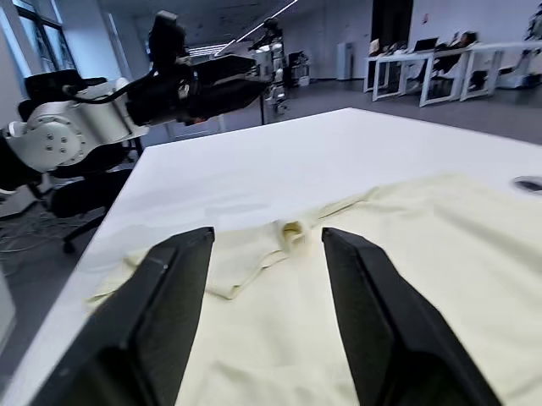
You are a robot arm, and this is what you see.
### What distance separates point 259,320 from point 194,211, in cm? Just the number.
22.5

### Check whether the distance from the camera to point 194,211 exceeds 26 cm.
Yes.

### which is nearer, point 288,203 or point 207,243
point 207,243

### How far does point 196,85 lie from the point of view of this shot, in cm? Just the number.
28.1

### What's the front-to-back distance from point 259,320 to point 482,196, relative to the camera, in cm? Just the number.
11.3

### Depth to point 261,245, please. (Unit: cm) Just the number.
27.4

